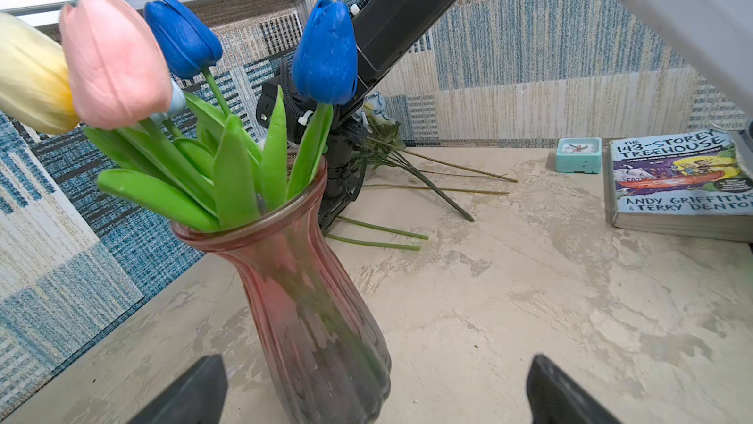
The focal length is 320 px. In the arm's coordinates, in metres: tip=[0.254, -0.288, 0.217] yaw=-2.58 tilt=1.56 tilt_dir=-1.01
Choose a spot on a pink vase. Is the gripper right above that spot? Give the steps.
Pink vase: at (319, 334)
Spot straight below the gripper: below the picture
Offset right in the picture ≈ -0.058 m
Offset up in the picture ≈ 0.097 m
Picture right, in the arm's axes = (cos(yaw), sin(yaw)) = (cos(-2.58), sin(-2.58)) = (-0.846, -0.533)
Picture up, in the arm's axes = (-sin(yaw), cos(yaw)) = (0.533, -0.846)
Move = offset right × picture right + offset up × picture up = -0.058 × (-0.846, -0.533) + 0.097 × (0.533, -0.846) = (0.101, -0.051) m
Goal = tip + move = (0.254, -0.288) + (0.101, -0.051) = (0.355, -0.339) m
Length of the move = √(0.101² + (-0.051)²) = 0.113 m
Lined up (within 0.02 m)? 0.113 ≥ 0.02, so no
